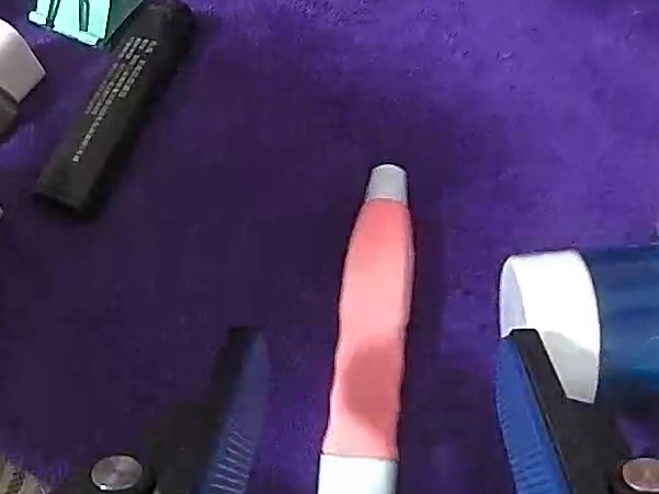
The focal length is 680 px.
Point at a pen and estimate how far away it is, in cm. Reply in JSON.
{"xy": [370, 340], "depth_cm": 15.0}
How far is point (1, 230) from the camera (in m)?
0.185
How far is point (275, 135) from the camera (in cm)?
19.6
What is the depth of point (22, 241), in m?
0.183
